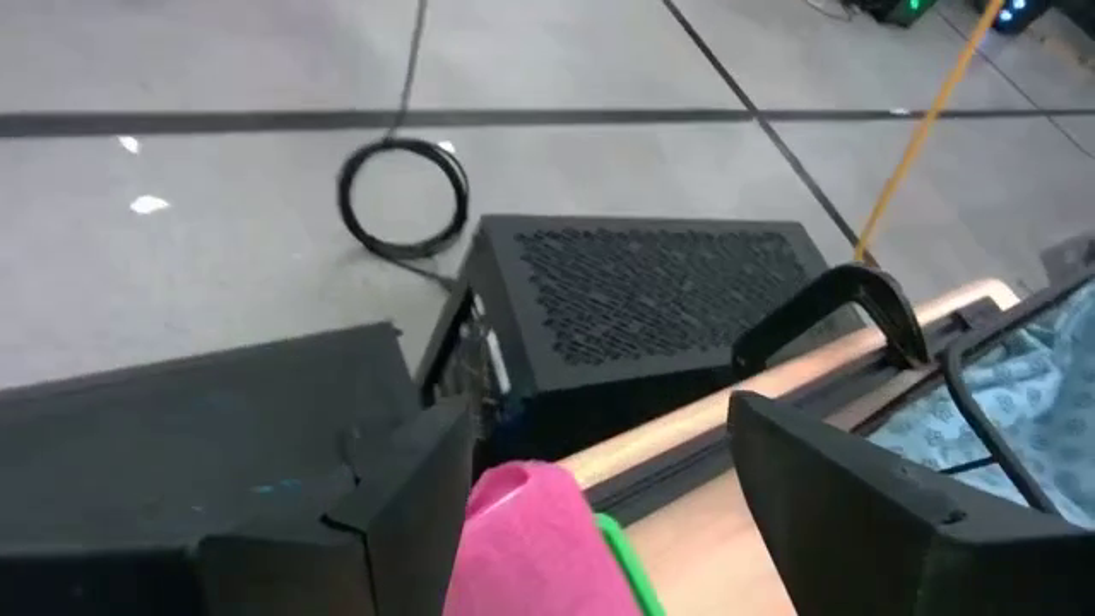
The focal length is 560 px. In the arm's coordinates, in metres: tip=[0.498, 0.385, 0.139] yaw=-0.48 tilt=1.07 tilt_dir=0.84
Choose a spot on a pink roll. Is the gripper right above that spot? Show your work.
Pink roll: pixel (534, 534)
Where the gripper would land: (484, 523)
Offset right in the image ≈ 0.015 m
Offset up in the image ≈ -0.002 m
Image right, in the arm's axes = (cos(yaw), sin(yaw)) = (cos(-0.48), sin(-0.48)) = (0.887, -0.462)
Image up, in the arm's axes = (-sin(yaw), cos(yaw)) = (0.462, 0.887)
Move = offset right × image right + offset up × image up = 0.015 × (0.887, -0.462) + (-0.002) × (0.462, 0.887) = (0.012, -0.009) m
New position = tip + move = (0.498, 0.385) + (0.012, -0.009) = (0.510, 0.376) m
Distance to move = √(0.012² + (-0.009)²) = 0.015 m
Lined up (within 0.02 m)? 0.015 < 0.02, so yes
